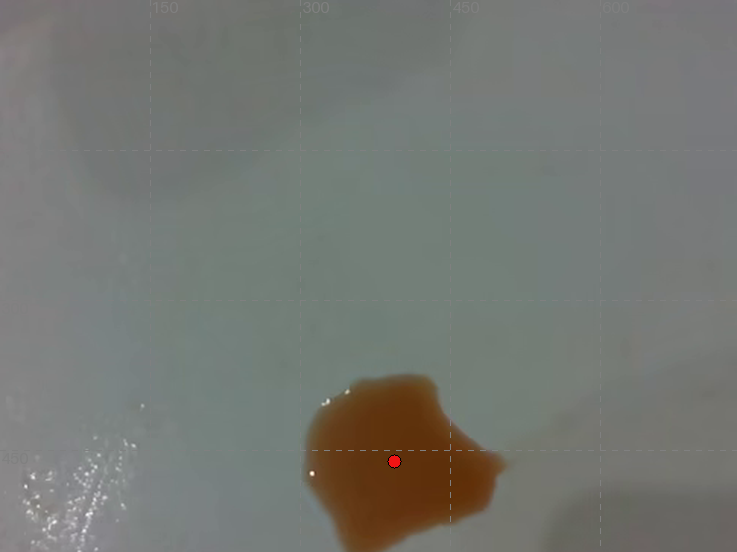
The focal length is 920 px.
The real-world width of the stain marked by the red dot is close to 3.7cm.
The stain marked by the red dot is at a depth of 21.9cm.
